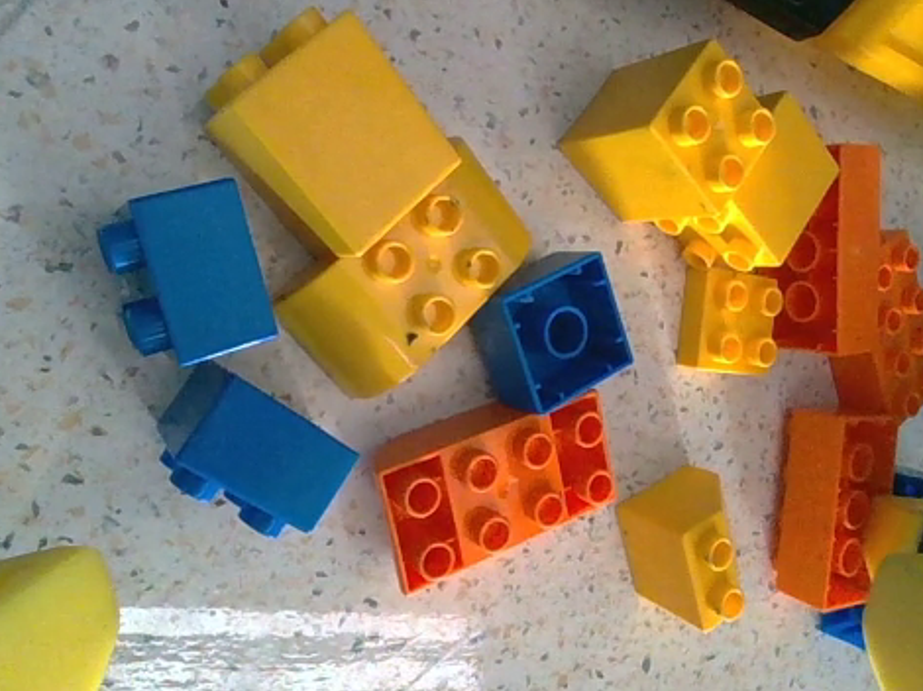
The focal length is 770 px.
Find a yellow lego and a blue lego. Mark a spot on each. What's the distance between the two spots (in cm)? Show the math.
Yellow lego: pixel (676, 531), depth: about 20.9 cm
Blue lego: pixel (187, 236), depth: about 13.8 cm
Offset across the image: about 13.0 cm
Depth offset = 20.9 - 13.8 = 7.1 cm
Straight-line distance = sqrt(offset across the image^2 + depth offset^2) = sqrt(13.0^2 + 7.1^2) = 14.8 cm
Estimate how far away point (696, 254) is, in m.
0.227
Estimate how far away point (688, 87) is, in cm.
18.5
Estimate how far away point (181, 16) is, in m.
0.164
